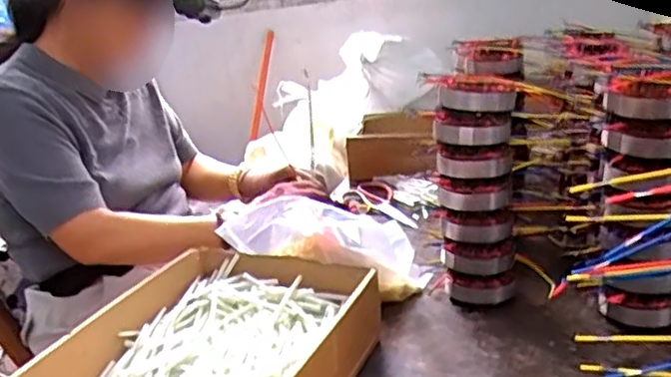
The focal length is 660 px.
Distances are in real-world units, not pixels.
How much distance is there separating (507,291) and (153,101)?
2.233 ft

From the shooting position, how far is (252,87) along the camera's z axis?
2137 millimetres

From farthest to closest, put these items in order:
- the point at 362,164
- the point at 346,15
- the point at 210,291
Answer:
the point at 346,15 → the point at 362,164 → the point at 210,291

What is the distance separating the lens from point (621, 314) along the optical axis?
0.728 meters

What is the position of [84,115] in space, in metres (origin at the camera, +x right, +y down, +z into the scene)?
(-0.382, -0.112, 1.008)

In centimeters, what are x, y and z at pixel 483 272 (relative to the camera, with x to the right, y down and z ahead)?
(17.4, 9.9, 77.8)

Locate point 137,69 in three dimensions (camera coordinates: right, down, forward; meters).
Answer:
(-0.328, -0.198, 1.098)

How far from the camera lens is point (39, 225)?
3.181 feet

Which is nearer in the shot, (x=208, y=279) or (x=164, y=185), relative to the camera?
(x=208, y=279)

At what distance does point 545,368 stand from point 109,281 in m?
0.655

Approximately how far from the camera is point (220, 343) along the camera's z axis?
0.685 m

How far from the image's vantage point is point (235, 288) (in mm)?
759

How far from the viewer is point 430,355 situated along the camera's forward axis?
71.1cm

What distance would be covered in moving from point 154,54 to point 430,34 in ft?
3.808

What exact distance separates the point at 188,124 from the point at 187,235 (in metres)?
1.130

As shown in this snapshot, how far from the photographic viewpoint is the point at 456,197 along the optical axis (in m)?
0.781

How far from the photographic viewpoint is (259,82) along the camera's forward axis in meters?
2.066

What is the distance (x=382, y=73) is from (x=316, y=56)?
500mm

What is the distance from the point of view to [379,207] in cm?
112.7

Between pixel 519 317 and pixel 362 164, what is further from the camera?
pixel 362 164

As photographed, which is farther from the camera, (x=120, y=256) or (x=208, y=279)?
(x=120, y=256)

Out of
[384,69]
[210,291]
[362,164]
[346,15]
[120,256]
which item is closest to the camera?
[210,291]

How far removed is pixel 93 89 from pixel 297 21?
42.42 inches
